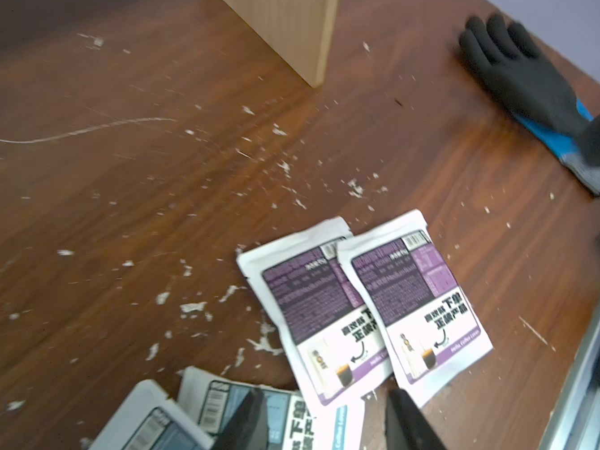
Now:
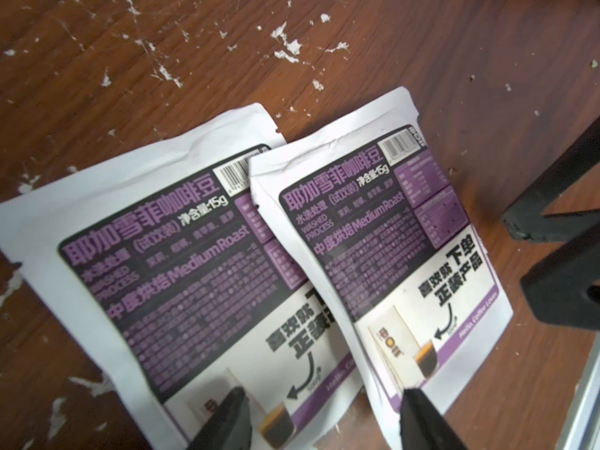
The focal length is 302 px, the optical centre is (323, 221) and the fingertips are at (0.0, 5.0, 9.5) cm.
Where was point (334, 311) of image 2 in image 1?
[378, 322]
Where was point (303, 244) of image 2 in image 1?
[362, 284]
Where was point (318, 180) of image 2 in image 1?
[370, 254]
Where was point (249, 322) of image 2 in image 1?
[334, 319]
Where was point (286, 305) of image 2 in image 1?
[351, 315]
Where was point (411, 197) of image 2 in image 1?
[420, 268]
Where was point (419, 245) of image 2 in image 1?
[424, 293]
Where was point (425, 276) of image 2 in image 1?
[428, 311]
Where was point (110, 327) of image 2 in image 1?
[278, 308]
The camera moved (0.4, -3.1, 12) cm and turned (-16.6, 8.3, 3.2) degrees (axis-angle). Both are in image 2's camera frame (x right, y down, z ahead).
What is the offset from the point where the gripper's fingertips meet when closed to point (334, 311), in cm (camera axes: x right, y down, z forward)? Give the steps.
Same point in image 1: (378, 322)
Lens distortion: small, but non-square pixels can throw off triangulation
Depth by eye ≈ 11.3 cm
Right of the camera ≈ 0.4 cm
Down from the camera ≈ 3.1 cm
From the fingertips = (right, down, depth) - fingertips = (0.4, 3.1, 11.3) - (0.0, 5.0, 9.5) = (0.4, -1.9, 1.8) cm
Between the fingers? no
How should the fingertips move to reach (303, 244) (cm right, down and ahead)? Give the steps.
Same point in image 1: (362, 284)
Lens distortion: small, but non-square pixels can throw off triangulation
Depth by eye ≈ 11.6 cm
Right of the camera = (x - centre x) × depth / focal length = (303 - 323) × 11.6 / 302 = -0.8 cm
Down from the camera = (y - centre y) × depth / focal length = (244 - 221) × 11.6 / 302 = 0.9 cm
From the fingertips = (right, down, depth) - fingertips = (-0.8, 0.9, 11.6) - (0.0, 5.0, 9.5) = (-0.8, -4.1, 2.1) cm
Between the fingers? no
